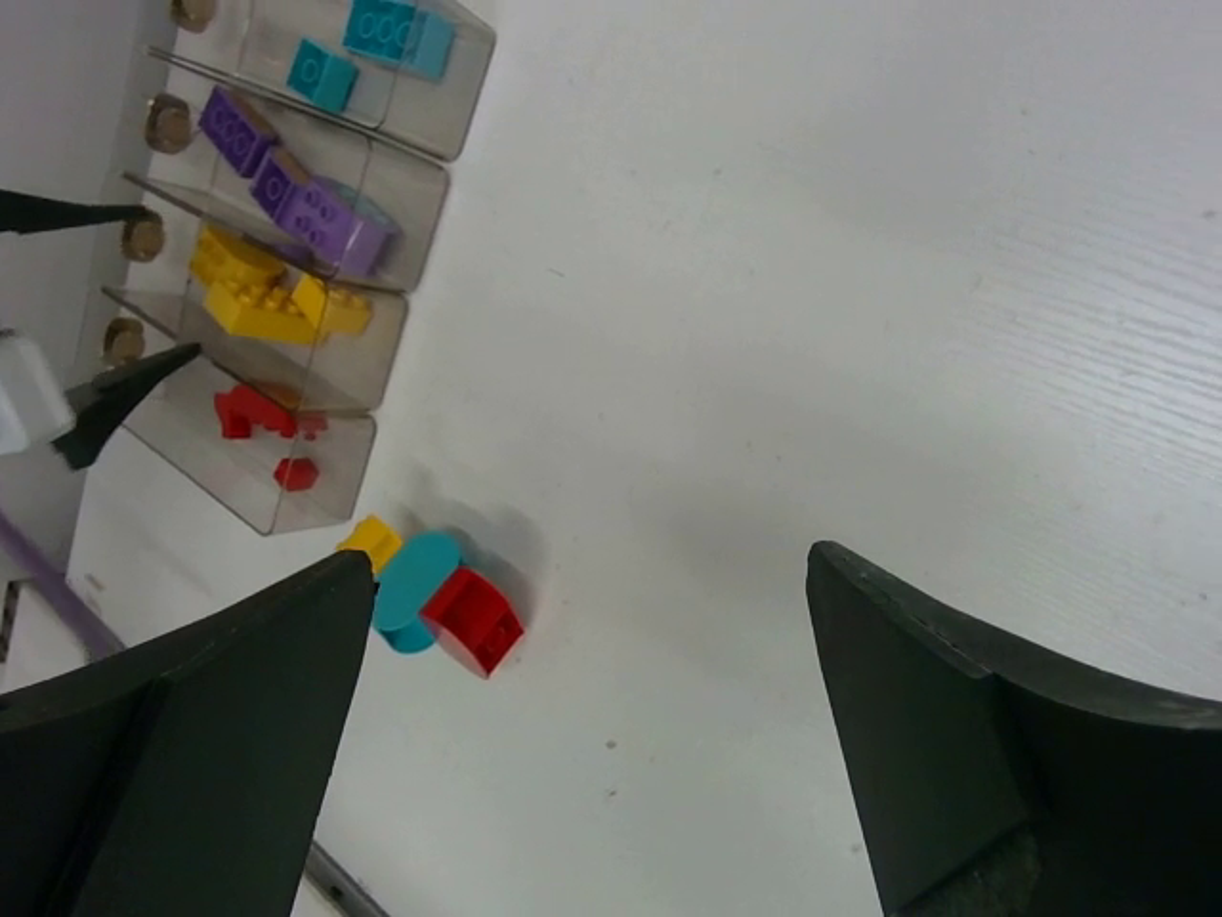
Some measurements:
### If the square teal brick near x=325, y=77 is the target, which direction of camera turn would worsen the aim, left or right?
A) right B) left
A)

### Turning the photo upside down by flipping it top to bottom, on which side would the square teal brick near x=325, y=77 appear, right or left?
A) left B) right
A)

